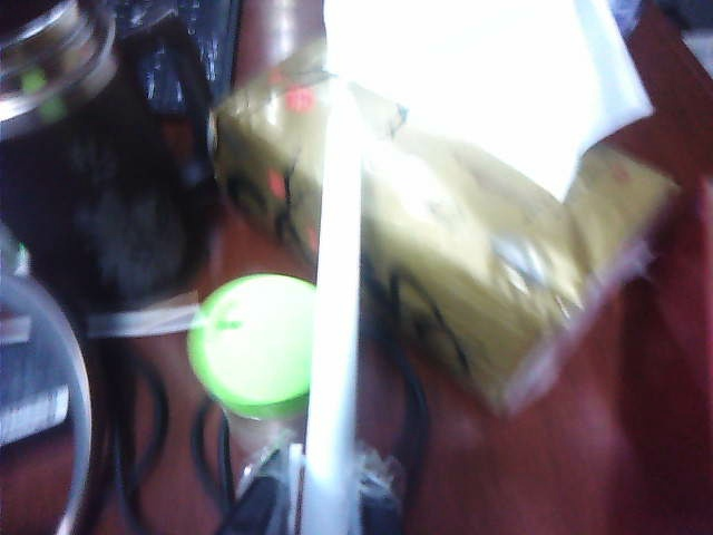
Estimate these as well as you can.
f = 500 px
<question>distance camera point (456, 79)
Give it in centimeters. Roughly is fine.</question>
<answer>roughly 20 cm</answer>
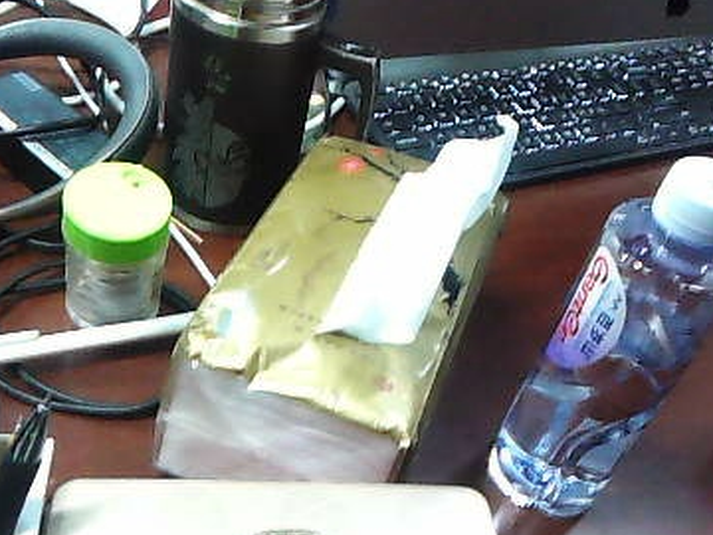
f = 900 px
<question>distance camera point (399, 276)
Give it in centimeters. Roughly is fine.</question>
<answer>roughly 36 cm</answer>
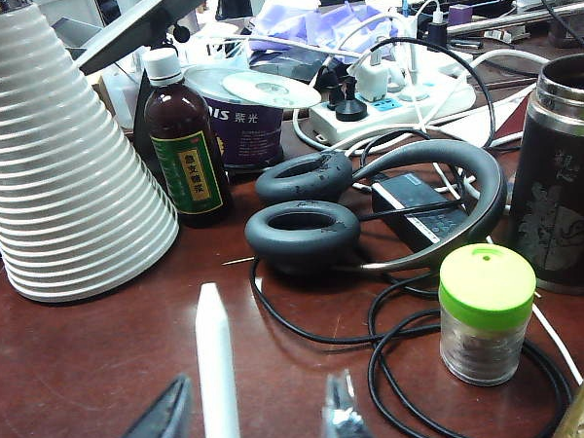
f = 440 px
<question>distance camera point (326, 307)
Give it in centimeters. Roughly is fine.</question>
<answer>roughly 36 cm</answer>
